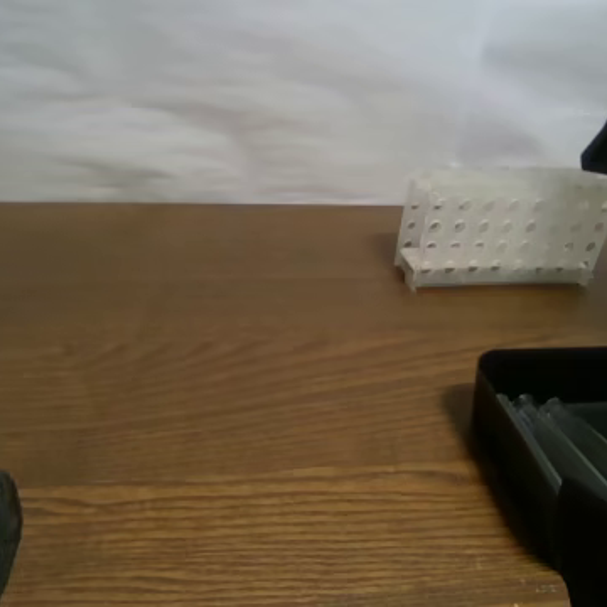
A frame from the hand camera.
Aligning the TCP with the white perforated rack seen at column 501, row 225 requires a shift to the right.
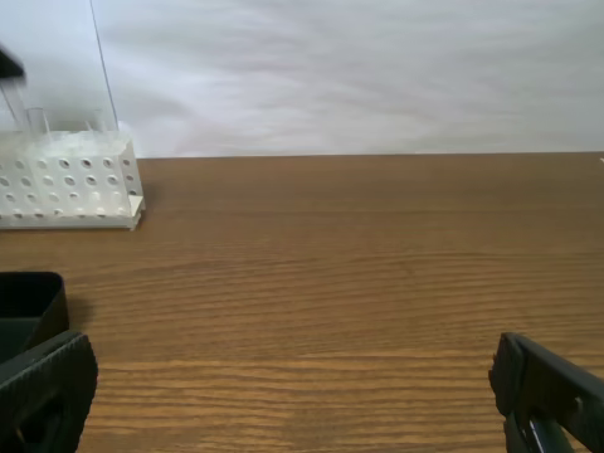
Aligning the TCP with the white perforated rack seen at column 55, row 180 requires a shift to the left.
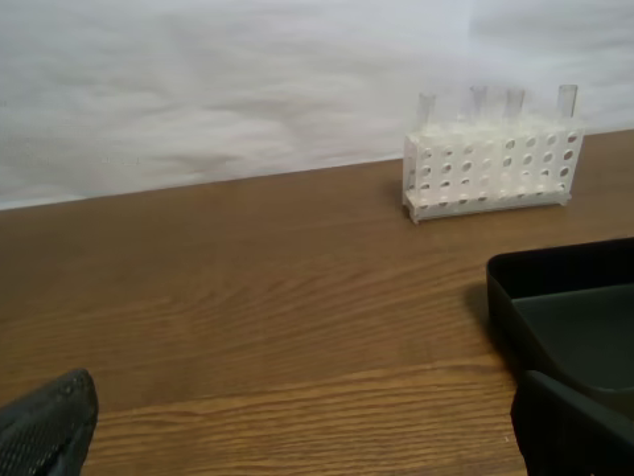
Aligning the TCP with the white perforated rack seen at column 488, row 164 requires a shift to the right.
